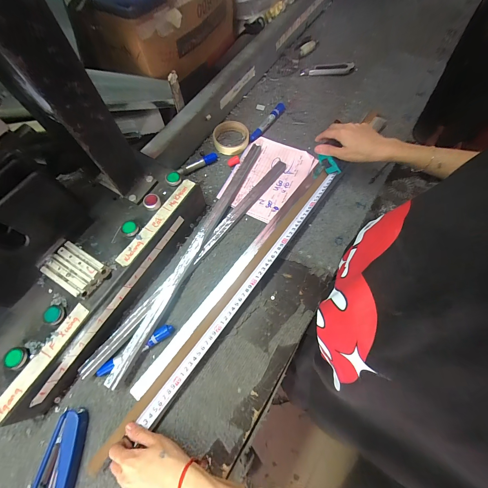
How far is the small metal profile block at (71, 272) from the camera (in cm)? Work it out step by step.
Edge pixels: (50, 253), (97, 288)
Real size parallel to the image plane ≈ 9.1 cm
Apparent size = √((97 - 50)² + (288 - 253)²) = 59 px
Focal length ≈ 250 px
Distance from the camera = focal length · real size / apparent size = 250 · 9.1 / 59 = 38.6 cm
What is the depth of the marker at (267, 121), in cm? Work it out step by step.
Edge pixels: (284, 104), (250, 142)
Real size parallel to the image plane ≈ 12.9 cm
Apparent size = √((284 - 250)² + (142 - 104)²) = 51 px
Distance from the camera = focal length · real size / apparent size = 250 · 12.9 / 51 = 63.2 cm
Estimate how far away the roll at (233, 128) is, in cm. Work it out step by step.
Edge pixels: (212, 137), (249, 137)
Real size parallel to the image plane ≈ 8.9 cm
Apparent size = 249 - 212 = 37 px
Distance from the camera = focal length · real size / apparent size = 250 · 8.9 / 37 = 60.1 cm
